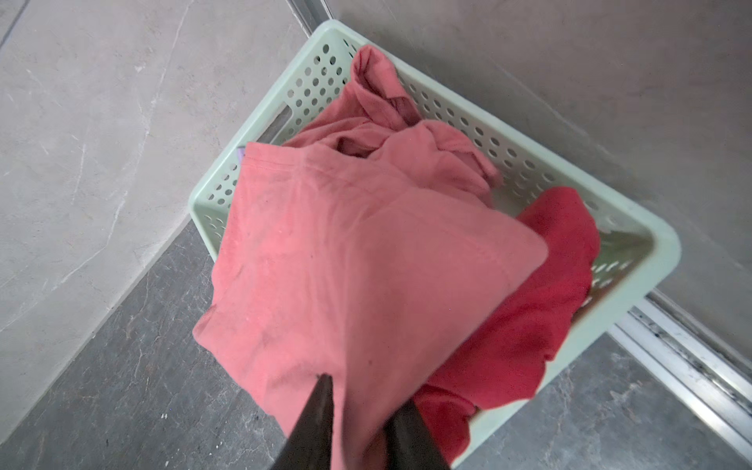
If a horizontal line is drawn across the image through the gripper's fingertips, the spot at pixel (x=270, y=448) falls below it.
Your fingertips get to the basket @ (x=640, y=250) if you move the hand 161 millimetres right, 13 millimetres up and 67 millimetres forward.
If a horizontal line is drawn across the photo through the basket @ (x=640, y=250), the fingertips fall below it.
